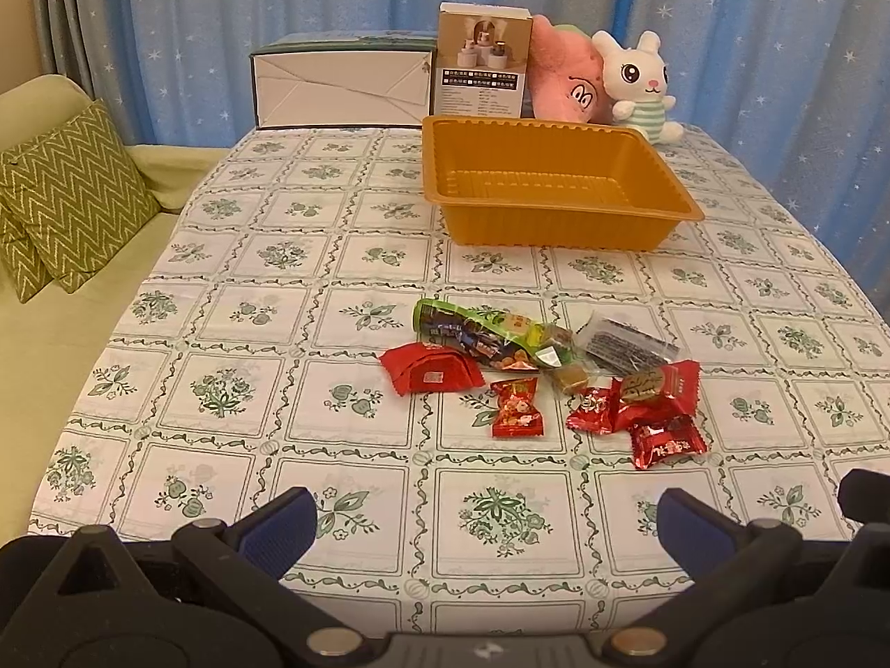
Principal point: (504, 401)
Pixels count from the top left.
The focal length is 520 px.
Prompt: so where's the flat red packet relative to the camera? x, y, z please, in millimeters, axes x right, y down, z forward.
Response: [-38, 5, 356]

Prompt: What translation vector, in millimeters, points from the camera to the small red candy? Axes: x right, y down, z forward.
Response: [20, 28, 340]

